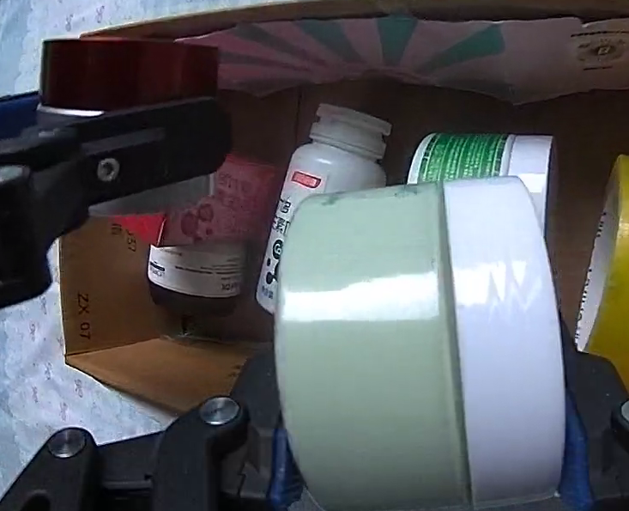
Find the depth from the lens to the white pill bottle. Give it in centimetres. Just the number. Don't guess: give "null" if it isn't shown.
24.3

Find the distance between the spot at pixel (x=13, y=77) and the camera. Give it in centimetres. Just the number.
44.1

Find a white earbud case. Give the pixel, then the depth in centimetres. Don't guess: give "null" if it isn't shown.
null

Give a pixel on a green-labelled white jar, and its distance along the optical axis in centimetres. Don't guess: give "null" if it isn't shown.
(x=484, y=156), 19.2 cm

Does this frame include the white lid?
yes

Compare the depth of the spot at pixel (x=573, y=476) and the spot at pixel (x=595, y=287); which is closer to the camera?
spot at pixel (x=573, y=476)

